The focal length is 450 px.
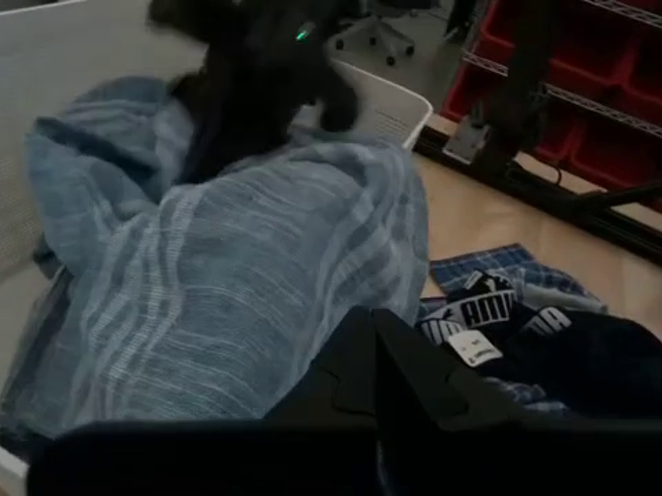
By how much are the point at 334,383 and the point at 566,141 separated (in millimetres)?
2054

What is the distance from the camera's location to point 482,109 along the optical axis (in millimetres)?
781

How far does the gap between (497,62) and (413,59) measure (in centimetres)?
137.9

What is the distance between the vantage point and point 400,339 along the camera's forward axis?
0.09m

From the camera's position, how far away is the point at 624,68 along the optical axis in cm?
162.3

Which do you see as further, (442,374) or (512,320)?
(512,320)

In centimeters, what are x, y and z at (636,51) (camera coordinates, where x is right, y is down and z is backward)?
(112.9, -72.7, -162.9)

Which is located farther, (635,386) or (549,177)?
(549,177)

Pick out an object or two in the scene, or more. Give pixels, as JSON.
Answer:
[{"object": "office chair", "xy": [375, 32]}]

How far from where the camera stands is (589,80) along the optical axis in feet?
5.33

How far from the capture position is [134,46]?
0.44m

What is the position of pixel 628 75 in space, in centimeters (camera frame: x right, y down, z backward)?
(109.1, -63.5, -161.7)

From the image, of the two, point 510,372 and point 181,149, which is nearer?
point 181,149

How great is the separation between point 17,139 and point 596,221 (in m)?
0.76

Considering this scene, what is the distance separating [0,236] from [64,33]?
0.18m

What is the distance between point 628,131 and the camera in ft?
5.58

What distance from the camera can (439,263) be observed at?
1.818 ft

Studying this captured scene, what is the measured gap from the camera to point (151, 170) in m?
0.27
